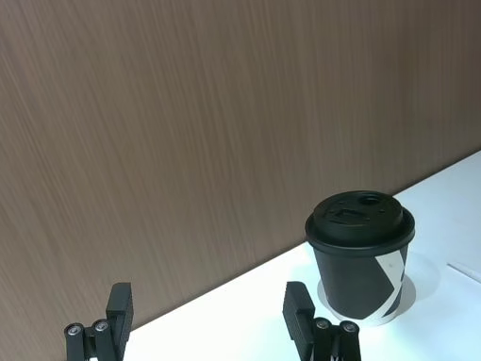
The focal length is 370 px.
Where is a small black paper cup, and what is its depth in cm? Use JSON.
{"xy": [360, 231], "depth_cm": 29.4}
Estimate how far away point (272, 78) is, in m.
0.406
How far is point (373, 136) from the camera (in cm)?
49.6
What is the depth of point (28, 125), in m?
0.320
